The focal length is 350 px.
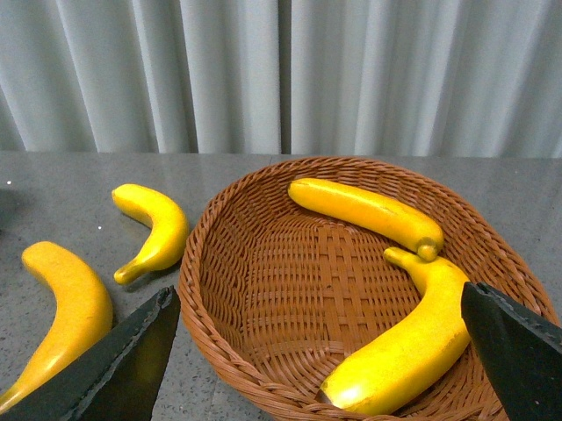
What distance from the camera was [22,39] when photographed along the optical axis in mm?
554

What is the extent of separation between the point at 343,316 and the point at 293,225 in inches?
5.56

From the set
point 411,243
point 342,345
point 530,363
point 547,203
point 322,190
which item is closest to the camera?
point 530,363

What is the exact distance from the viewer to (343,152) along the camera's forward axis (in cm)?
66.6

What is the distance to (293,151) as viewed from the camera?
65.5cm

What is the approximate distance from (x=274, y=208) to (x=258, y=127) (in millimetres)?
267

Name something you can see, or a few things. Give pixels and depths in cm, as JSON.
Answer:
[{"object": "short banana", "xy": [158, 227], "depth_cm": 35.5}, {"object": "long banana", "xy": [66, 308], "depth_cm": 26.2}]

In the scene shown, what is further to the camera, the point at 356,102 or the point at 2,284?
the point at 356,102

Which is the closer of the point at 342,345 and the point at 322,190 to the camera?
the point at 342,345

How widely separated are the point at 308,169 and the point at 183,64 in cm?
32.4

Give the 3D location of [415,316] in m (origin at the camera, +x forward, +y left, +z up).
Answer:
(0.239, -0.092, -0.070)

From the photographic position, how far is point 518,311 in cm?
8.2

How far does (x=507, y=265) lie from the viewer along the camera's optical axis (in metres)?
0.261

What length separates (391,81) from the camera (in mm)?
592

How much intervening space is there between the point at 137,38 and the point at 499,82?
0.600m

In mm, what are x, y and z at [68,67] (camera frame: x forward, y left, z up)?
(596, 367, 253)

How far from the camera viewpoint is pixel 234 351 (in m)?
0.193

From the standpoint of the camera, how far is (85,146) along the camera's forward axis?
67.4 centimetres
